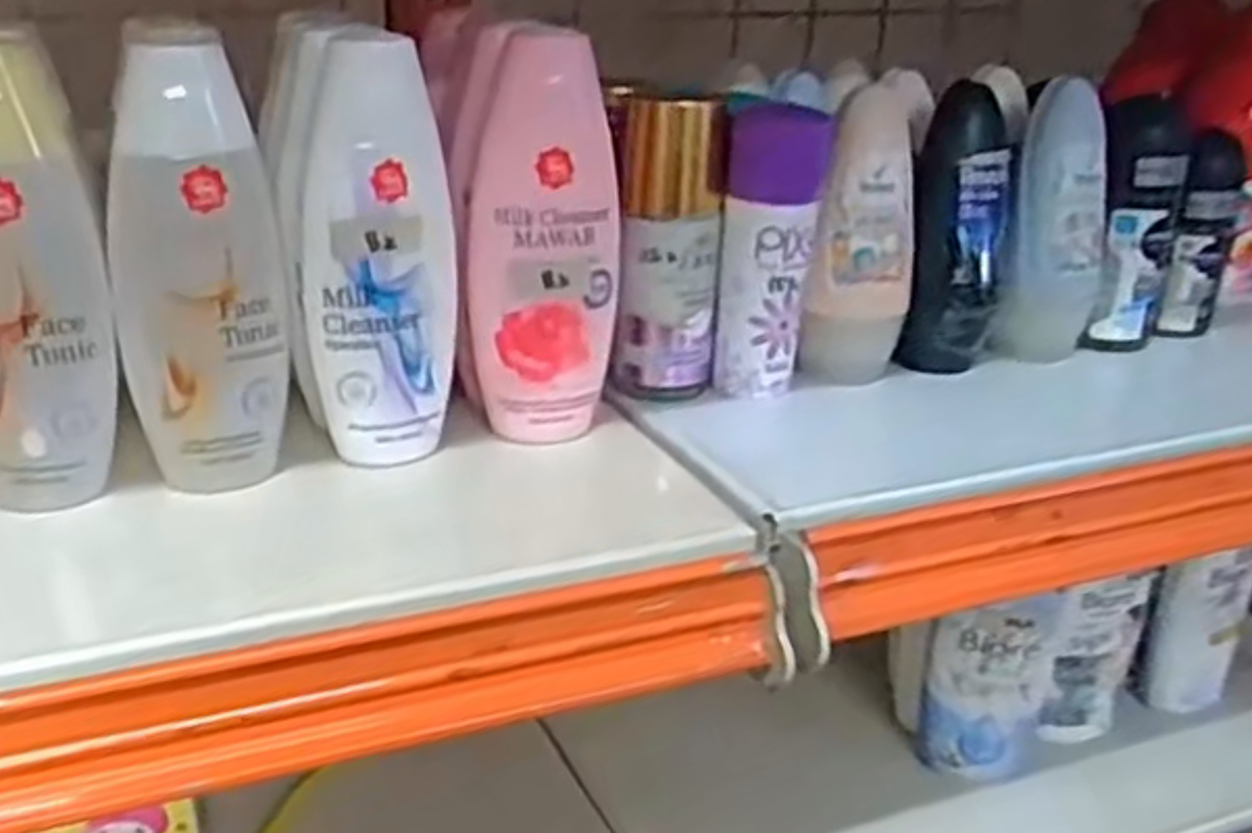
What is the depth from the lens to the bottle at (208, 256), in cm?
36.4
